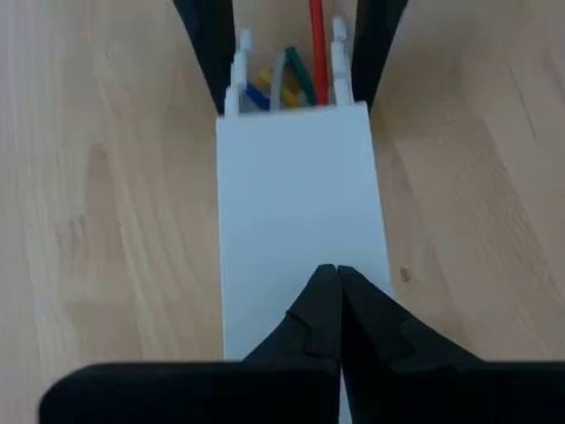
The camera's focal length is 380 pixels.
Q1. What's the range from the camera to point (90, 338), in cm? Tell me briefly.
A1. The distance between the lens and point (90, 338) is 15.8 cm.

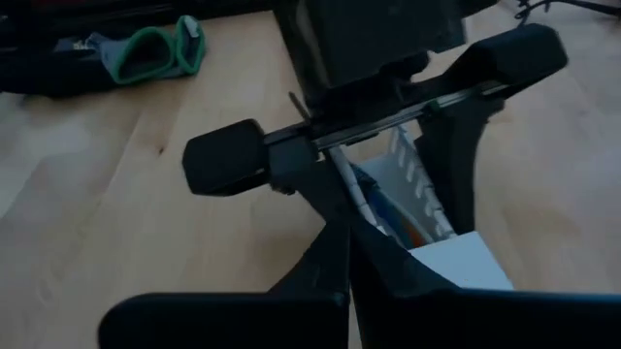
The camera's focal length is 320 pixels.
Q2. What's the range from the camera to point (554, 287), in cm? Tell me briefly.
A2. The distance between the lens and point (554, 287) is 17.6 cm.

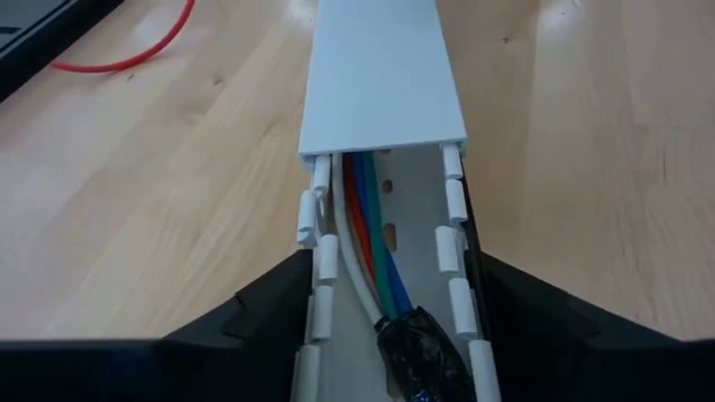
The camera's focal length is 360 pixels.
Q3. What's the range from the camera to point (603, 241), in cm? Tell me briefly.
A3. The distance between the lens and point (603, 241) is 13.3 cm.

